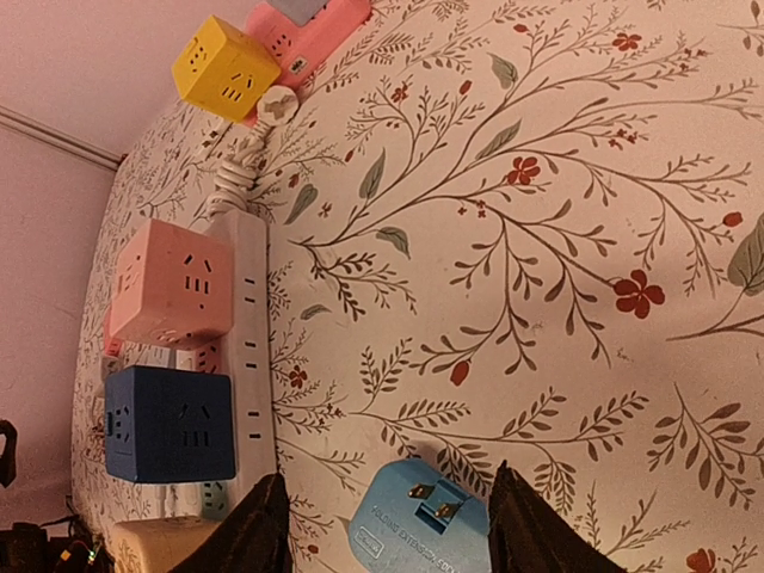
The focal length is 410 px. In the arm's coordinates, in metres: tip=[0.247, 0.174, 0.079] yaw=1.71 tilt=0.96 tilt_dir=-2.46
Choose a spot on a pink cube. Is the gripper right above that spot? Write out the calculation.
Pink cube: at (173, 281)
Spot straight below the gripper: (498, 462)
Gap right in the picture ≈ -0.143 m
Gap up in the picture ≈ 0.090 m
Picture right, in the arm's axes = (cos(yaw), sin(yaw)) = (cos(1.71), sin(1.71)) = (-0.139, 0.990)
Picture up, in the arm's axes = (-sin(yaw), cos(yaw)) = (-0.990, -0.139)
Move = gap right * picture right + gap up * picture up = -0.143 * (-0.139, 0.990) + 0.090 * (-0.990, -0.139) = (-0.069, -0.154) m
Target = tip + move = (0.247, 0.174) + (-0.069, -0.154) = (0.178, 0.020) m
Distance to move = sqrt((-0.069)^2 + (-0.154)^2) = 0.169 m
Lined up (within 0.02 m)? 0.169 >= 0.02, so no
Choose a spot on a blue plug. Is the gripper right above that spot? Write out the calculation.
Blue plug: at (418, 524)
Spot straight below the gripper: (498, 462)
Gap right in the picture ≈ -0.028 m
Gap up in the picture ≈ -0.024 m
Picture right, in the arm's axes = (cos(yaw), sin(yaw)) = (cos(1.71), sin(1.71)) = (-0.139, 0.990)
Picture up, in the arm's axes = (-sin(yaw), cos(yaw)) = (-0.990, -0.139)
Move = gap right * picture right + gap up * picture up = -0.028 * (-0.139, 0.990) + (-0.024) * (-0.990, -0.139) = (0.028, -0.024) m
Target = tip + move = (0.247, 0.174) + (0.028, -0.024) = (0.275, 0.150) m
Distance to move = sqrt(0.028^2 + (-0.024)^2) = 0.037 m
Lined up (within 0.02 m)? 0.037 >= 0.02, so no
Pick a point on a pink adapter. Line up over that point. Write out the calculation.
Pink adapter: at (299, 48)
Spot straight below the gripper: (498, 462)
Gap right in the picture ≈ -0.110 m
Gap up in the picture ≈ 0.290 m
Picture right, in the arm's axes = (cos(yaw), sin(yaw)) = (cos(1.71), sin(1.71)) = (-0.139, 0.990)
Picture up, in the arm's axes = (-sin(yaw), cos(yaw)) = (-0.990, -0.139)
Move = gap right * picture right + gap up * picture up = -0.110 * (-0.139, 0.990) + 0.290 * (-0.990, -0.139) = (-0.272, -0.149) m
Target = tip + move = (0.247, 0.174) + (-0.272, -0.149) = (-0.025, 0.025) m
Distance to move = sqrt((-0.272)^2 + (-0.149)^2) = 0.310 m
Already lined up (within 0.02 m)? 0.310 >= 0.02, so no
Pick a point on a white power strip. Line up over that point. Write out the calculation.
White power strip: at (240, 355)
Spot straight below the gripper: (498, 462)
Gap right in the picture ≈ -0.141 m
Gap up in the picture ≈ 0.056 m
Picture right, in the arm's axes = (cos(yaw), sin(yaw)) = (cos(1.71), sin(1.71)) = (-0.139, 0.990)
Picture up, in the arm's axes = (-sin(yaw), cos(yaw)) = (-0.990, -0.139)
Move = gap right * picture right + gap up * picture up = -0.141 * (-0.139, 0.990) + 0.056 * (-0.990, -0.139) = (-0.036, -0.147) m
Target = tip + move = (0.247, 0.174) + (-0.036, -0.147) = (0.211, 0.027) m
Distance to move = sqrt((-0.036)^2 + (-0.147)^2) = 0.151 m
Already lined up (within 0.02 m)? 0.151 >= 0.02, so no
